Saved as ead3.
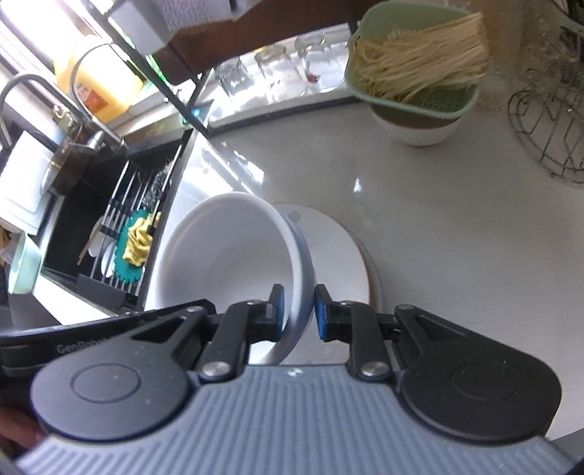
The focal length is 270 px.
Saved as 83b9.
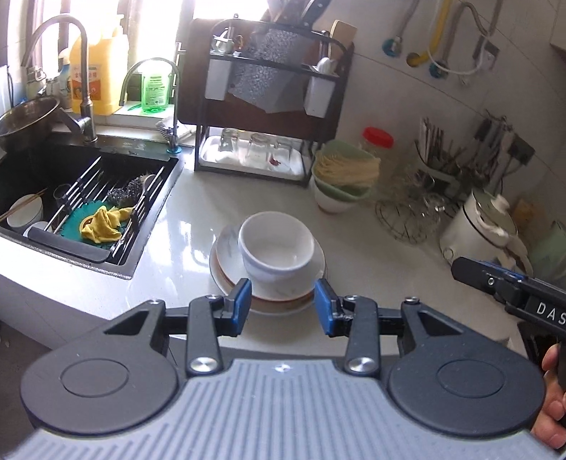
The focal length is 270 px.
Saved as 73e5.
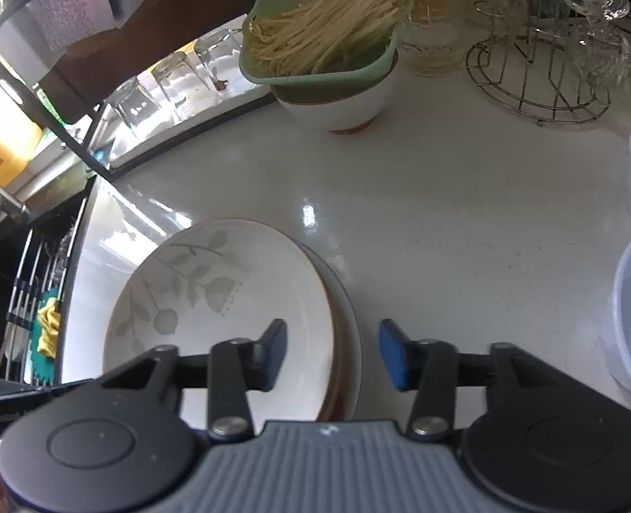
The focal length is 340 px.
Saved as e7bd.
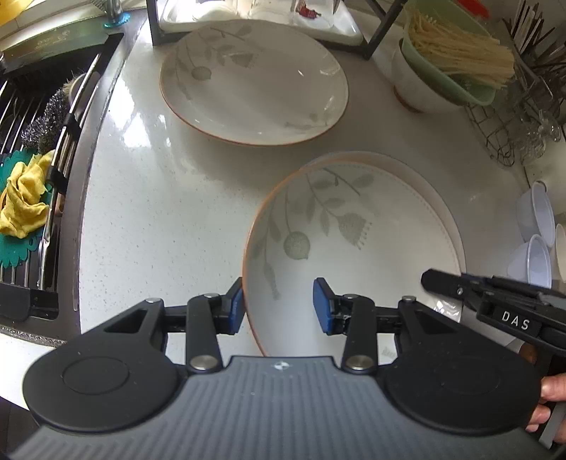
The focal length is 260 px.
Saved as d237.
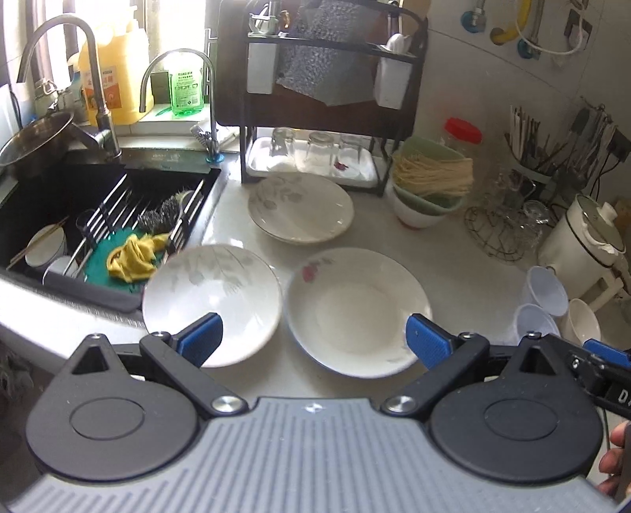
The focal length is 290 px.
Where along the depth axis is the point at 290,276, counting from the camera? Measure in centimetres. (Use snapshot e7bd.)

~18.4 centimetres

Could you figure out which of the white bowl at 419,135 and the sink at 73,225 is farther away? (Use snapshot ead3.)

the sink

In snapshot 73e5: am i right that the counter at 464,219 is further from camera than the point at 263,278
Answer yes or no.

yes

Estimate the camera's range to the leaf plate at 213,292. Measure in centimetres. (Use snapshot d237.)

~41.1 centimetres

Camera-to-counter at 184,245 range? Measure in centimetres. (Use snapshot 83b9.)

~48.3 centimetres

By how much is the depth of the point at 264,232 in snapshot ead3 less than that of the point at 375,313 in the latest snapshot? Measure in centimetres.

25.7 centimetres

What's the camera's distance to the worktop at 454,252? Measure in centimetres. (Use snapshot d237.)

~53.6 centimetres

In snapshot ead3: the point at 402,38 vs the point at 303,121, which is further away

the point at 303,121

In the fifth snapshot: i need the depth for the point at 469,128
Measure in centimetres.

~57.5 centimetres

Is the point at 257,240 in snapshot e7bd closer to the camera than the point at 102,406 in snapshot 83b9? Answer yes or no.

no

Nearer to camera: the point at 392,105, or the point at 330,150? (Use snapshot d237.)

the point at 392,105

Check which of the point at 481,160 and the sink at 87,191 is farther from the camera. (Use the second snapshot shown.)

the point at 481,160

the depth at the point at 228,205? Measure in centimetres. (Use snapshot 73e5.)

~32.2 centimetres

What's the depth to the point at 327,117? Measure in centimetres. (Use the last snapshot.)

~53.5 centimetres

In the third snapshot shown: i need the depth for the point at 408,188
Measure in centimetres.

~26.7 centimetres

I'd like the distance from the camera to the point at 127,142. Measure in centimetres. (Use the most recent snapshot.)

~66.3 centimetres

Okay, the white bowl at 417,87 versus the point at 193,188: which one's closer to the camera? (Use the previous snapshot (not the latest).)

the point at 193,188

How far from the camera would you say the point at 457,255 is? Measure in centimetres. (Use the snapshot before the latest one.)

~21.6 centimetres

